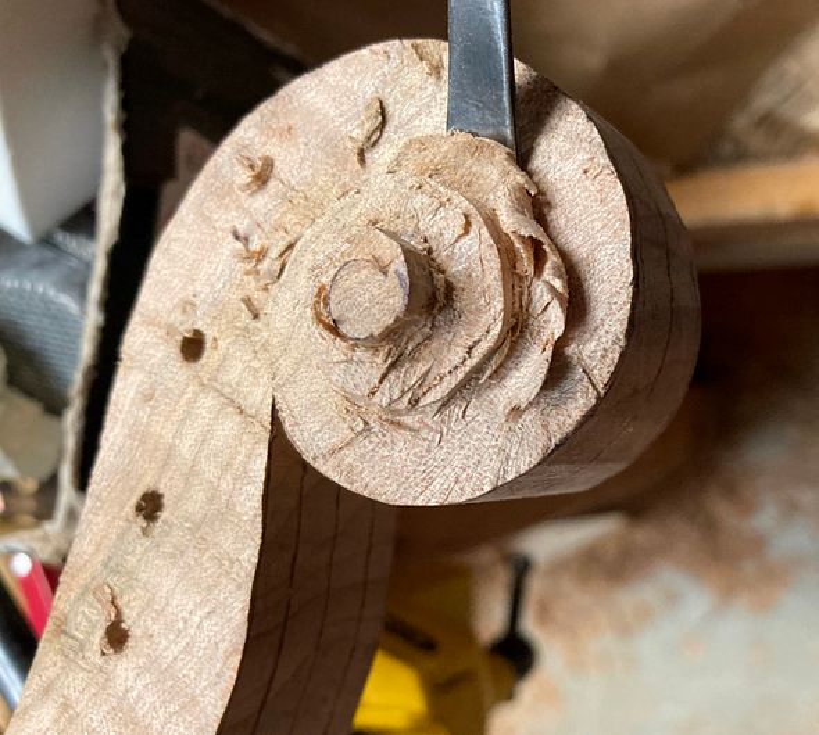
Question: Can I get the width of the wooden scroll volute at 476,296?
Answer: 4.6 cm

Question: Estimate how far from the lens the wooden scroll volute at 476,296 is.
Answer: 14.4 cm

